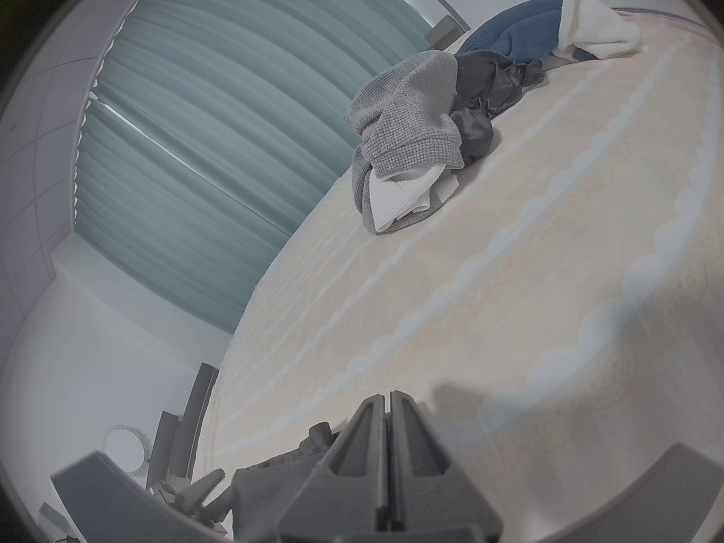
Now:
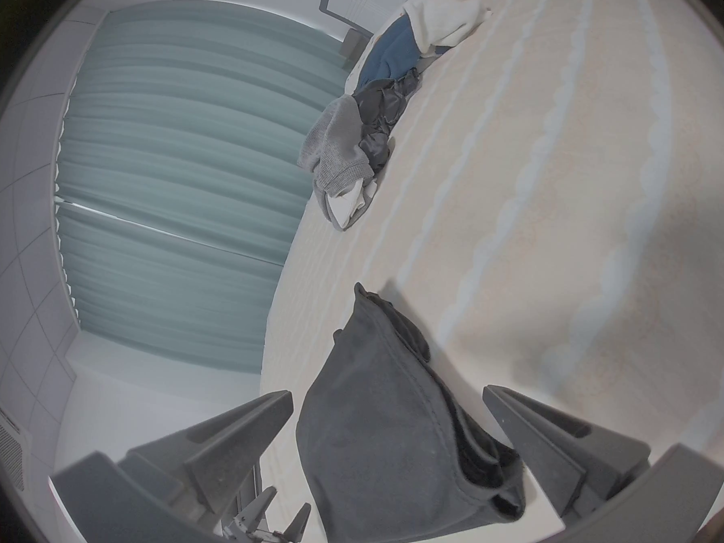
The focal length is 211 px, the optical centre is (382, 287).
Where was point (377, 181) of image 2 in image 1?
[461, 180]
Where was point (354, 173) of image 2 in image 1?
[435, 151]
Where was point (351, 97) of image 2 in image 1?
[452, 56]
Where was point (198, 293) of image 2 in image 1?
[196, 235]
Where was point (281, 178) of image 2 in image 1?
[319, 145]
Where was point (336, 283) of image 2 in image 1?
[340, 313]
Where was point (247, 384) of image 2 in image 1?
[218, 341]
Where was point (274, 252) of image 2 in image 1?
[287, 220]
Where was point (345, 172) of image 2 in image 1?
[420, 144]
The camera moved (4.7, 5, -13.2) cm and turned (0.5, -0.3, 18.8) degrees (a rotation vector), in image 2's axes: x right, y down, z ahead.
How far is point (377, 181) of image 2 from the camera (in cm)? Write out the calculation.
Match in image 1: (461, 180)
Lens distortion: too large to triangulate
Estimated depth ~ 32.2 cm
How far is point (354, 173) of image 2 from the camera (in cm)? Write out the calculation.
Match in image 1: (435, 151)
Lens distortion: too large to triangulate
Estimated depth ~ 28.0 cm
